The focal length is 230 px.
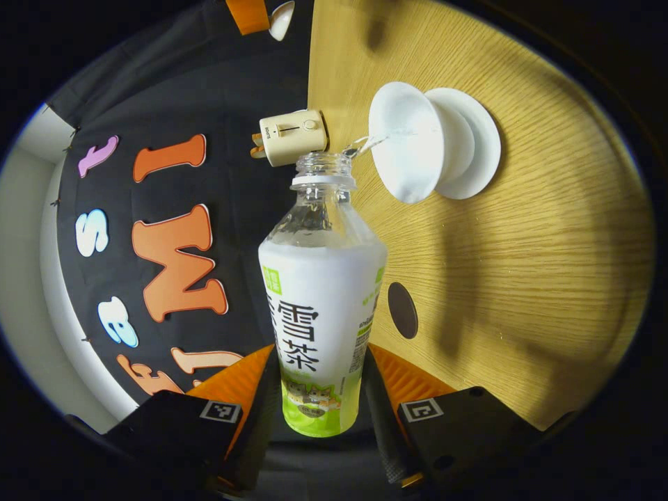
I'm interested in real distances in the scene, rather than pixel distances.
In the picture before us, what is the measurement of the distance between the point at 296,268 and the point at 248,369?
0.253 ft

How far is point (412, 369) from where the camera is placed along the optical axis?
10.1cm

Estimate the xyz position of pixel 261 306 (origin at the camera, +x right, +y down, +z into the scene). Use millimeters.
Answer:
(-207, 185, 601)

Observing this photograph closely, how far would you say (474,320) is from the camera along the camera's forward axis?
0.531ft

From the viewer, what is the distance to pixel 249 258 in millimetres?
602

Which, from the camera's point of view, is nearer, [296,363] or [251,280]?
[296,363]

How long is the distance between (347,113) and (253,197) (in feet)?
1.29

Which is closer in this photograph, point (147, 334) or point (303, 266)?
point (303, 266)

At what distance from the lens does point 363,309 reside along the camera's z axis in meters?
0.09

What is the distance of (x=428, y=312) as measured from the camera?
9.52 inches

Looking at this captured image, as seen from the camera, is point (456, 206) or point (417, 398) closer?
point (417, 398)

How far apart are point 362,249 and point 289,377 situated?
8.9 cm

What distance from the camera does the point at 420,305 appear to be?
0.849ft

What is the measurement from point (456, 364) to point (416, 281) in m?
0.13

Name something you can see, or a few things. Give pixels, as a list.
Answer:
- matching saucer (474, 142)
- tipped water bottle (321, 293)

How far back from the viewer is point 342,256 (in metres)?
0.08

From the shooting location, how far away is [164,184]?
0.54 metres

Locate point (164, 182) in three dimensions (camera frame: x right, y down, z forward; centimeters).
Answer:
(-55.0, -26.0, 54.3)
